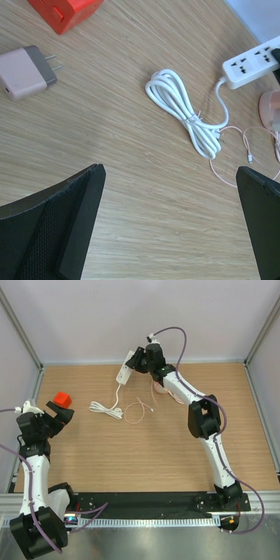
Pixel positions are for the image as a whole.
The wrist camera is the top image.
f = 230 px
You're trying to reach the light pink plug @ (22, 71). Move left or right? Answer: Confirmed: left.
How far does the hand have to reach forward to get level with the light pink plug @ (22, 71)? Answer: 110 mm forward.
